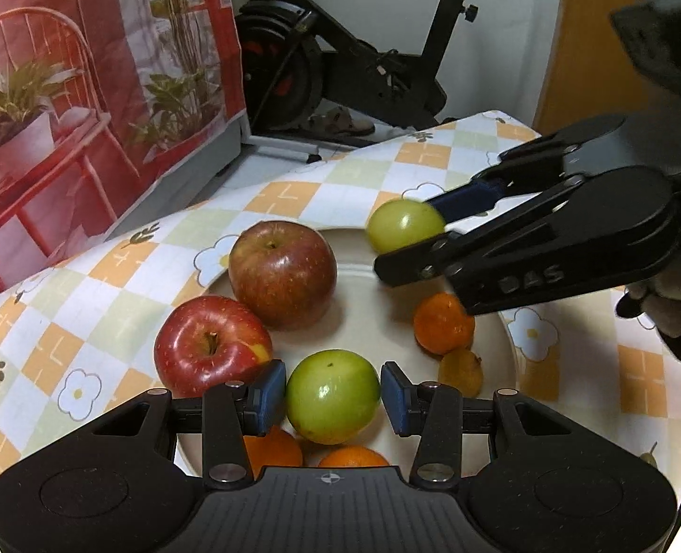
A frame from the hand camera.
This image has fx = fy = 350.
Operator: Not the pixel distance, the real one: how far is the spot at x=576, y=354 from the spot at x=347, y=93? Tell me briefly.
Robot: Going straight from the spot at x=576, y=354 to the spot at x=347, y=93 covers 109.8 cm.
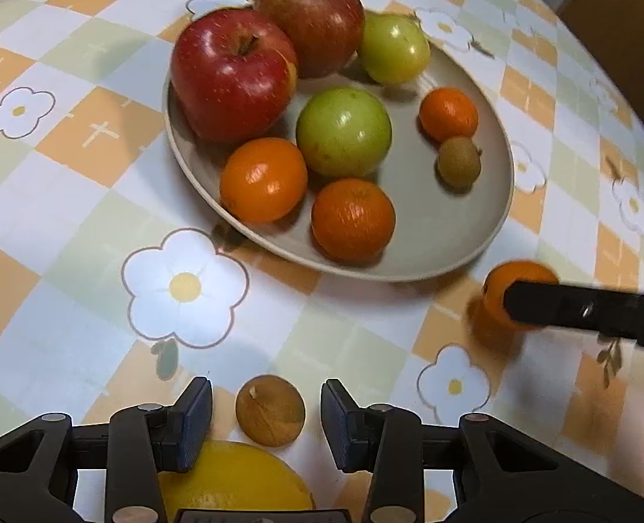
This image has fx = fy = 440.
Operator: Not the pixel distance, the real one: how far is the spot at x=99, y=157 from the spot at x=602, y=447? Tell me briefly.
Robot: Going straight from the spot at x=99, y=157 to the spot at x=602, y=447 covers 33.9 cm.
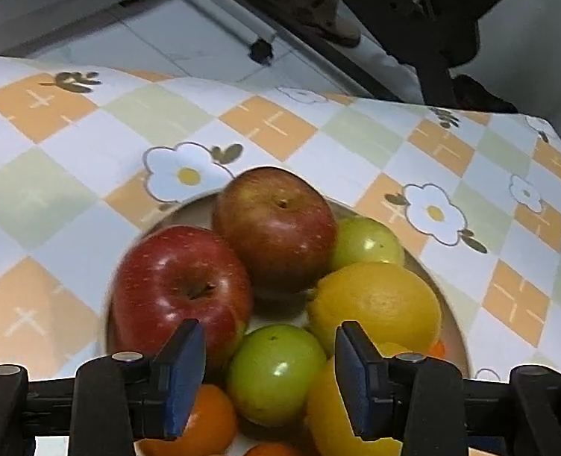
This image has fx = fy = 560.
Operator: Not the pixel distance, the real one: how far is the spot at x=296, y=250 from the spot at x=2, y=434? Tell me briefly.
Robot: Going straight from the spot at x=296, y=250 to the spot at x=2, y=434 covers 19.7 cm.
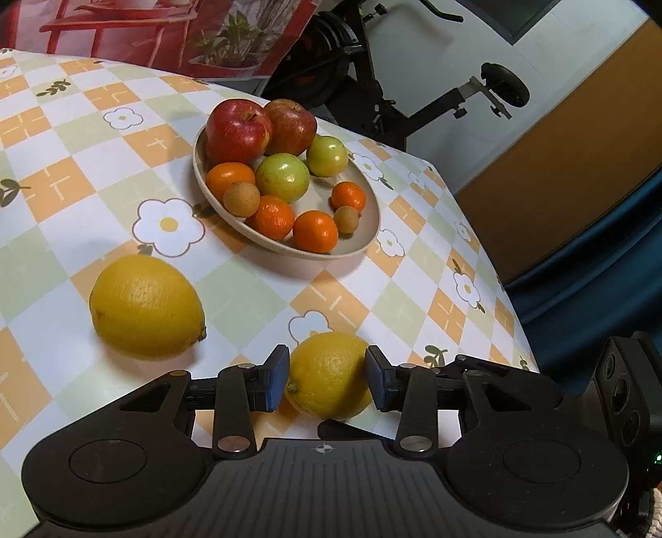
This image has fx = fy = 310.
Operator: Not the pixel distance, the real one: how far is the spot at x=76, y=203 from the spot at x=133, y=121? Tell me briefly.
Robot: Going straight from the spot at x=76, y=203 to the spot at x=133, y=121 covers 12.3 cm.
